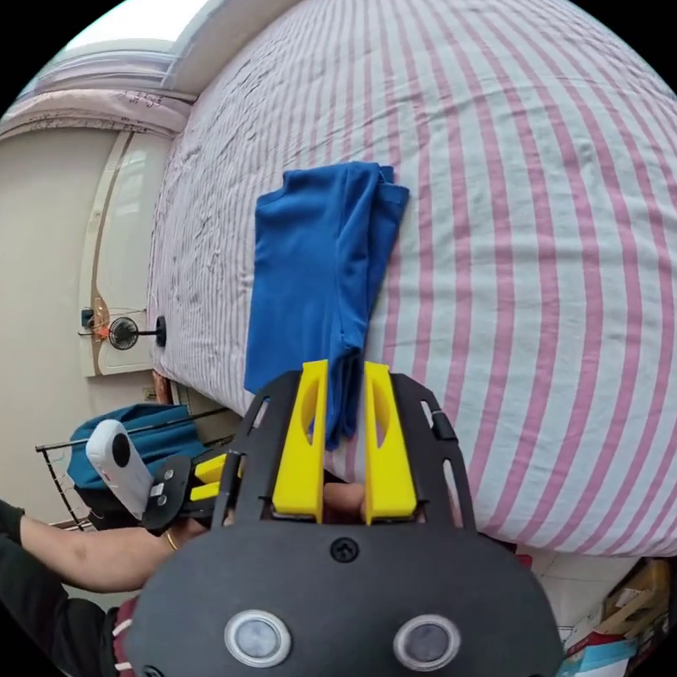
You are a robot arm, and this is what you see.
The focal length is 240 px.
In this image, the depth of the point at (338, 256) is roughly 37.3 centimeters.
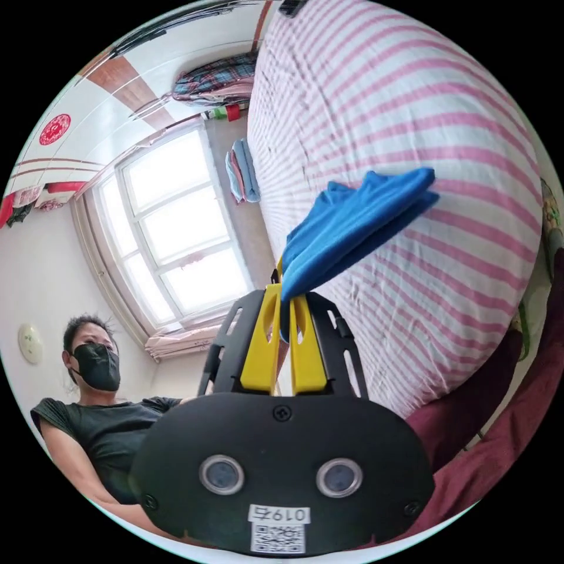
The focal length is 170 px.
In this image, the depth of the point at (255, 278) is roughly 342.5 centimeters.
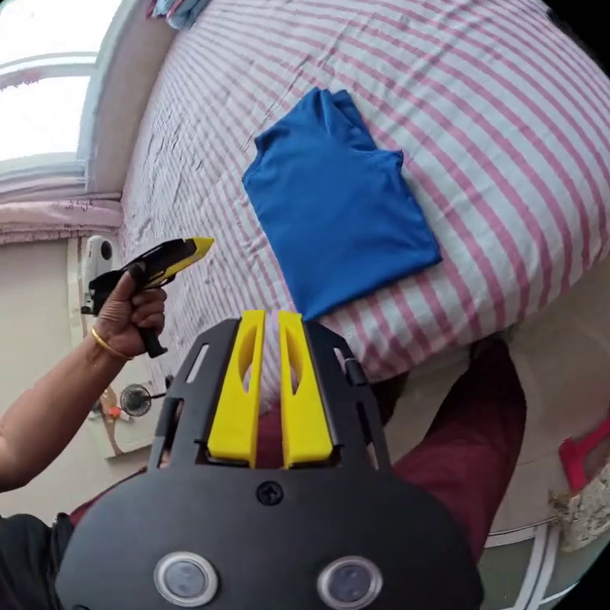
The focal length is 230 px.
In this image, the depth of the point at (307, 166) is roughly 42.2 centimeters.
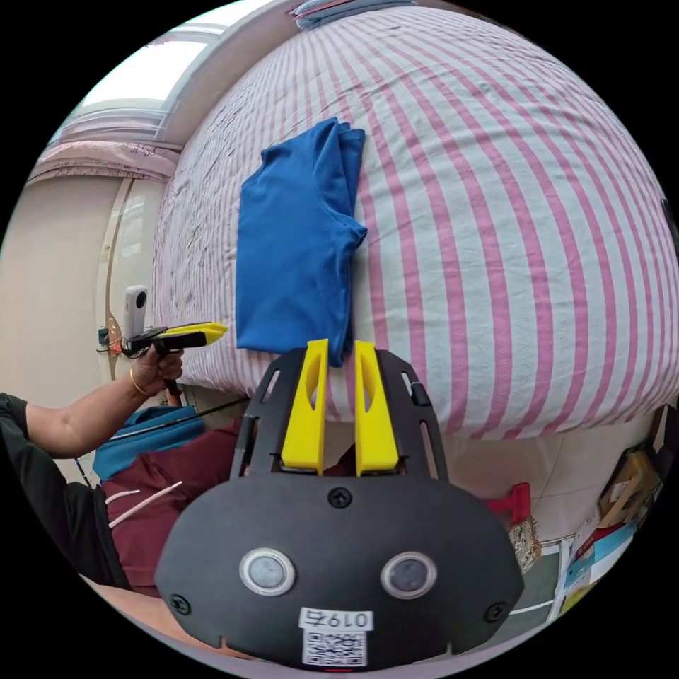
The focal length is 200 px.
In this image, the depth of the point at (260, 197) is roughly 33.5 centimeters.
